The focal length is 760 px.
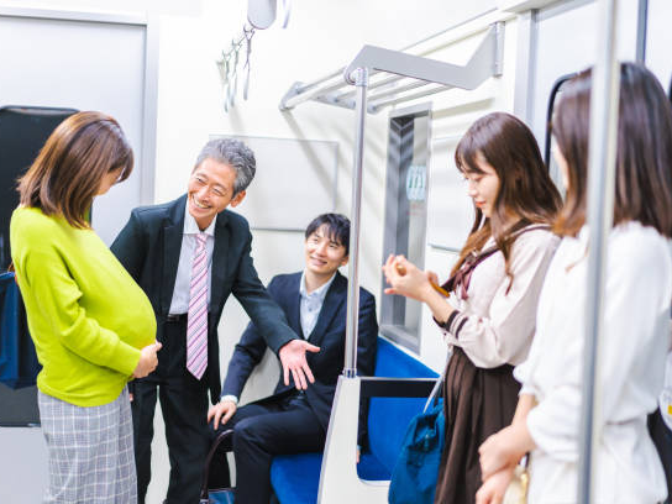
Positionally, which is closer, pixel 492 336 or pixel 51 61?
pixel 492 336

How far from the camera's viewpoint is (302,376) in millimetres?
2606

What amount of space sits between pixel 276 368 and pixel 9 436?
1245mm

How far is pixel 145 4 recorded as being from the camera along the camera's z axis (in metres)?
3.70

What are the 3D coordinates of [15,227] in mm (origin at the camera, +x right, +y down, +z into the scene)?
(-883, -66, 2084)

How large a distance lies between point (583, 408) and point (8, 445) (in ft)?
10.2

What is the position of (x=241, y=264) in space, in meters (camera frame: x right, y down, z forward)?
(-0.38, 0.05, 3.02)

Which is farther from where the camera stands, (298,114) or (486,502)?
(298,114)

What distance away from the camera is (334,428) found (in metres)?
2.20

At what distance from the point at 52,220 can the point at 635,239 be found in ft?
5.12

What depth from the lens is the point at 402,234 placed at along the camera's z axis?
343 cm

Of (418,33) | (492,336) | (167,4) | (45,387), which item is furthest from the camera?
(167,4)

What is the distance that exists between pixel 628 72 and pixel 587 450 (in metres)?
0.57

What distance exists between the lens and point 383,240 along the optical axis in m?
3.52

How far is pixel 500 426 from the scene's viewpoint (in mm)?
1660

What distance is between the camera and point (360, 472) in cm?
285

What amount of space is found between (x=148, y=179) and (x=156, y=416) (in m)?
1.09

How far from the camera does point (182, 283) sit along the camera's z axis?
2.89 m

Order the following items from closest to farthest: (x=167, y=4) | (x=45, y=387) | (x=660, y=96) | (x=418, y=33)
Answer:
(x=660, y=96) < (x=45, y=387) < (x=418, y=33) < (x=167, y=4)

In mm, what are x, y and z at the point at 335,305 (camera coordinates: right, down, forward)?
(-3, 224, 3150)

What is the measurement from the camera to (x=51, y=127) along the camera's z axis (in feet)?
11.1

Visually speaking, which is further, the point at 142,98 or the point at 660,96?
the point at 142,98

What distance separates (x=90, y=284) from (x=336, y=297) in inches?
49.3
